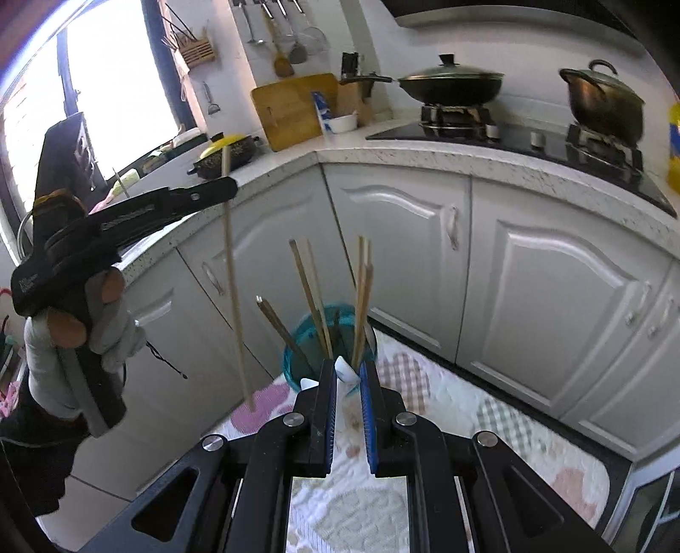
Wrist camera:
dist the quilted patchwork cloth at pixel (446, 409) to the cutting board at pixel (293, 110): 106.4cm
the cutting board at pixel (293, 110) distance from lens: 80.3cm
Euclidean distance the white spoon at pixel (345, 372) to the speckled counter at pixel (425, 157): 47.3cm
